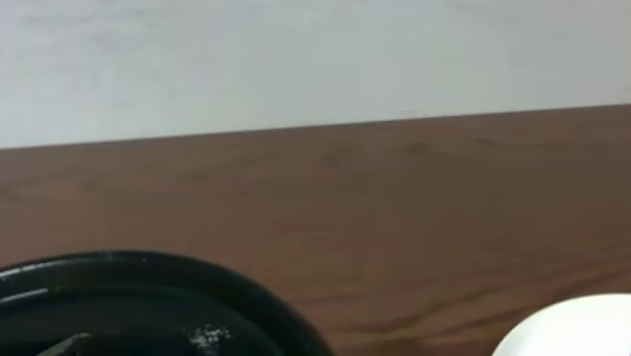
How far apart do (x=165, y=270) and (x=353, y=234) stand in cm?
14.6

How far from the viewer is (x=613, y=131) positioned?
0.545 metres

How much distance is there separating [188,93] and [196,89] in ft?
0.036

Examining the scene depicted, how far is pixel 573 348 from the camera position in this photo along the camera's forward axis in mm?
276

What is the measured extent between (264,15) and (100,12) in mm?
169

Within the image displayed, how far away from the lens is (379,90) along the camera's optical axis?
600 millimetres

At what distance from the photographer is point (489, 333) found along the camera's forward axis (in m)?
0.320

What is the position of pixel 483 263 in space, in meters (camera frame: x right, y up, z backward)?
(0.124, -0.063, -0.379)

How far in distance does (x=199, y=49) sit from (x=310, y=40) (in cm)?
11.9

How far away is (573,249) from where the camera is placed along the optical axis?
38.3 cm

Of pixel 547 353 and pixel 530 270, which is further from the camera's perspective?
pixel 530 270

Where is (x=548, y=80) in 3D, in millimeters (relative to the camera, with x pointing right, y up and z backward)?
(269, 112, -590)

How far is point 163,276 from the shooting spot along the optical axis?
37.6 centimetres

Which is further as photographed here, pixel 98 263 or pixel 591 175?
pixel 591 175

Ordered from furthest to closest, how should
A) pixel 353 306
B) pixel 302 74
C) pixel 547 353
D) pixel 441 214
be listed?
1. pixel 302 74
2. pixel 441 214
3. pixel 353 306
4. pixel 547 353

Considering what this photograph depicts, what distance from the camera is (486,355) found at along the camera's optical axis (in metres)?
0.306

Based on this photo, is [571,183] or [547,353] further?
[571,183]

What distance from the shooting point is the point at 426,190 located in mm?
477

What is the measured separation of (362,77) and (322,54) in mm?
52

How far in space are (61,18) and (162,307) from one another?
36.3 cm

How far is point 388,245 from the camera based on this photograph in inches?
16.17

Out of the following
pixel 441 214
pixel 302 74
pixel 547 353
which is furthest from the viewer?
pixel 302 74

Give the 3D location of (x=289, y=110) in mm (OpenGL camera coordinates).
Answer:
(-28, 77, -612)
